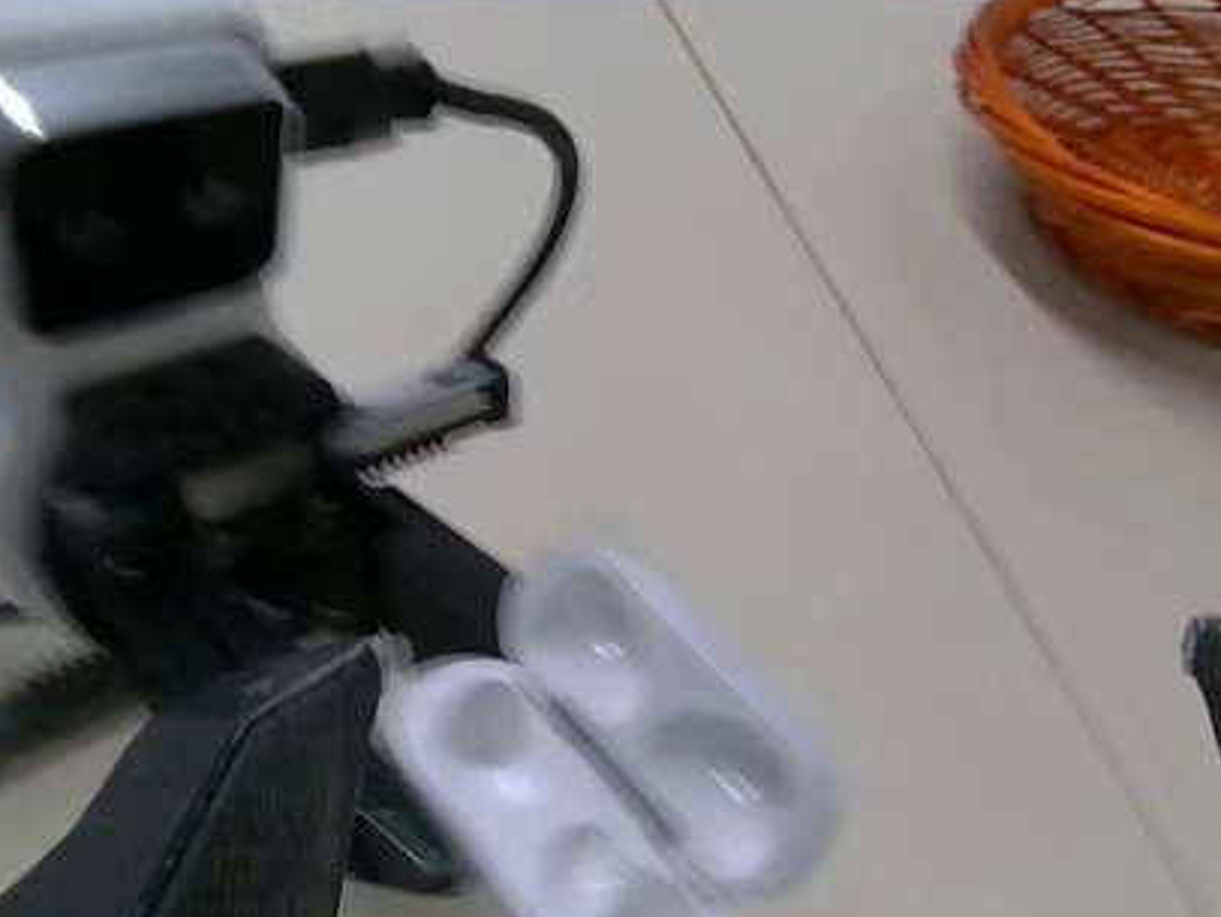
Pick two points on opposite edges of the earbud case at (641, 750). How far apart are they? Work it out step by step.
Physical span ≈ 4.0 cm
Opposite edges: (495, 890), (730, 666)
Apparent span = √((730 - 495)² + (890 - 666)²) = 325 px
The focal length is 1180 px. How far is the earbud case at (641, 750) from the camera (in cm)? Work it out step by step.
Depth = focal length × physical span / apparent span = 1180 × 4.0 / 325 = 14.5 cm
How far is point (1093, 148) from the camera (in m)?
0.599
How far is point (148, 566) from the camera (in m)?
0.199
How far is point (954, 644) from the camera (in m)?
0.370
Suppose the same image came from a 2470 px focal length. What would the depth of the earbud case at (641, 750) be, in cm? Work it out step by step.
Depth = focal length × physical span / apparent span = 2470 × 4.0 / 325 = 30.4 cm
